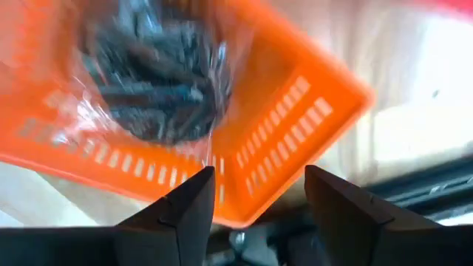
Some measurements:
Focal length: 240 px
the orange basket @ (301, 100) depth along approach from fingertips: 53 mm
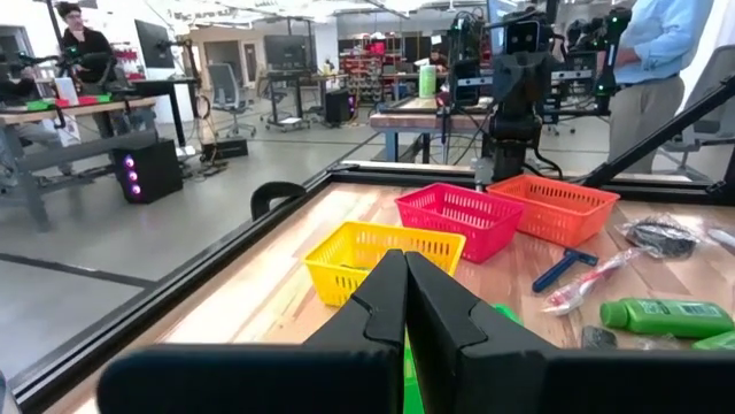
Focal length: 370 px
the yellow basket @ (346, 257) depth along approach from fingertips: 317 mm
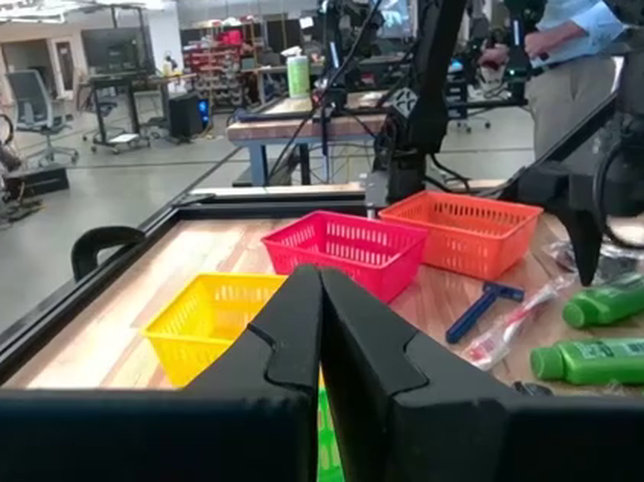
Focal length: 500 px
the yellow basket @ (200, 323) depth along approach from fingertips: 296 mm
